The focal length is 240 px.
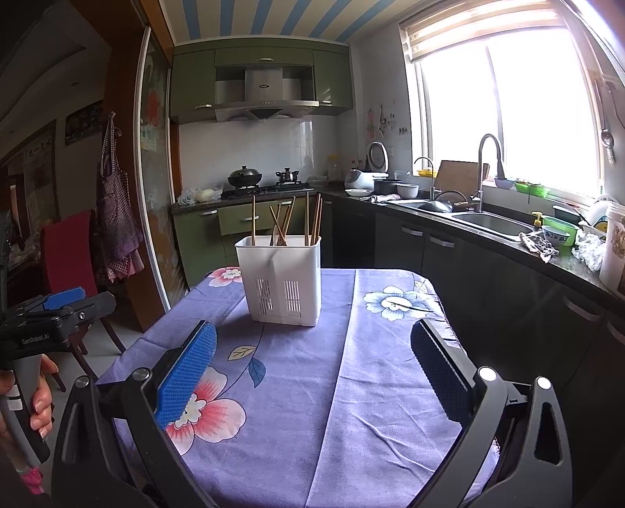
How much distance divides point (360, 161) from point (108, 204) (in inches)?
83.24

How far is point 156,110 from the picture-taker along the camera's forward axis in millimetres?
1303

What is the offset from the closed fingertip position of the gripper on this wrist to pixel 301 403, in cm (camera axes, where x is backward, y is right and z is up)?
(-14.6, -1.3, -15.4)

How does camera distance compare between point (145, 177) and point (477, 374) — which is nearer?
point (477, 374)

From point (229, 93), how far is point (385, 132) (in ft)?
5.191

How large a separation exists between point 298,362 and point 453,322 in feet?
2.522

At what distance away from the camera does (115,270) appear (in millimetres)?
1171

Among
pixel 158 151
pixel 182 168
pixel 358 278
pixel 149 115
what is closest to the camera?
pixel 358 278

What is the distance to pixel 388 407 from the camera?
254 millimetres

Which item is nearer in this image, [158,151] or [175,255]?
[158,151]

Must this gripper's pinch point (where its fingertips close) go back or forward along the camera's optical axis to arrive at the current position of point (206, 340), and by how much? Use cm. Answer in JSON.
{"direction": "back", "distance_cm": 2.9}

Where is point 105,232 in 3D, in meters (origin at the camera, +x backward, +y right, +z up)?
(-1.034, -1.214, 0.149)

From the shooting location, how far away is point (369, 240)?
140.7cm

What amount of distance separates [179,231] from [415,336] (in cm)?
204.6

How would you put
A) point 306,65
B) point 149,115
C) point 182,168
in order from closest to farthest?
point 149,115 < point 306,65 < point 182,168

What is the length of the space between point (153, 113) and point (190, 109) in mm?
445

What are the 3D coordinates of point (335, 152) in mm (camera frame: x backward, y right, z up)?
(-2553, 288, 1197)

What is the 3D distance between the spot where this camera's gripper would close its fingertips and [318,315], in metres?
0.330

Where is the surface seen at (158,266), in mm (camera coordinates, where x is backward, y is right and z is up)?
(-1342, -984, -55)

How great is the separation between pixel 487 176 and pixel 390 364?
1.309m

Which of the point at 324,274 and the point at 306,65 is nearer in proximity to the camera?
the point at 324,274

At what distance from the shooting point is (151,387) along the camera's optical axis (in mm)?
62

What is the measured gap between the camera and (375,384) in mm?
295

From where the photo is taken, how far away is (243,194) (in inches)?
81.25

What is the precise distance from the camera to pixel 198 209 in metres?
1.782

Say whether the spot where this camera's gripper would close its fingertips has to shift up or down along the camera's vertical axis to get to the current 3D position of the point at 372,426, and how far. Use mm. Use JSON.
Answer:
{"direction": "down", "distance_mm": 166}

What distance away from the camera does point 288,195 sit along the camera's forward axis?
1.986 metres
